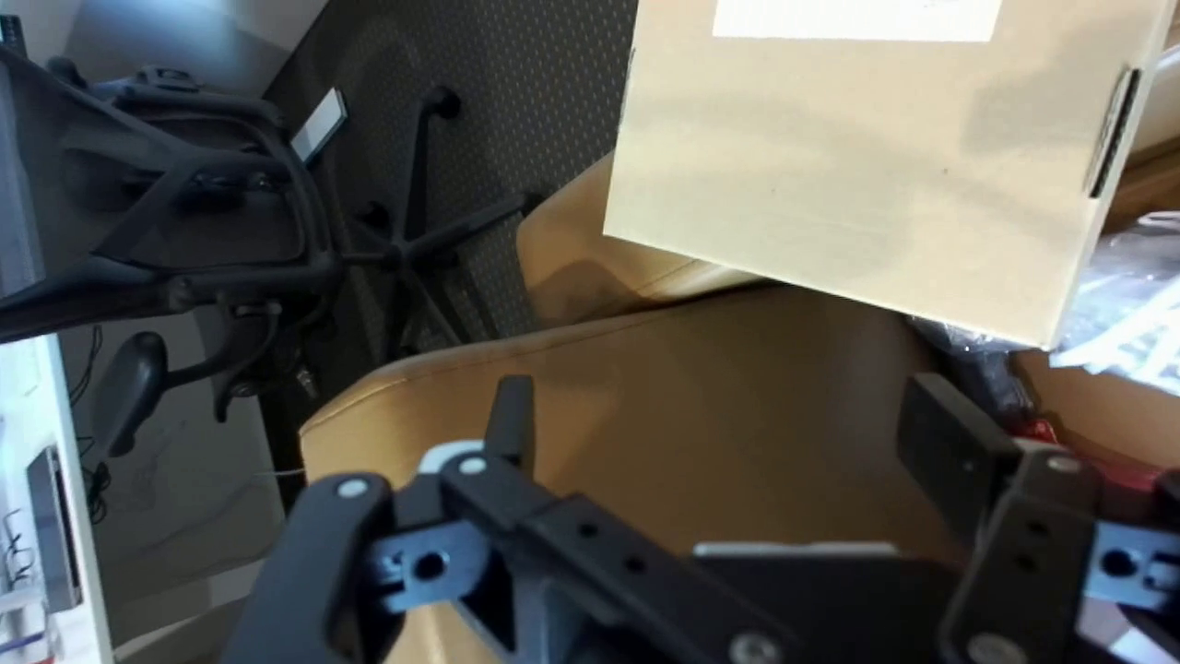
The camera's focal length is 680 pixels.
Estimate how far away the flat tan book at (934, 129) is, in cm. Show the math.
Real span ≈ 23.0 cm
Edges: (631, 52), (1119, 177)
Apparent span = √((1119 − 631)² + (177 − 52)²) = 504 px
Depth = focal length × real span / apparent span = 680 × 23.0 / 504 = 31.0 cm
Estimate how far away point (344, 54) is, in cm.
178.6
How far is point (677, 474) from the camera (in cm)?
36.9
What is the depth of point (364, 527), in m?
0.099
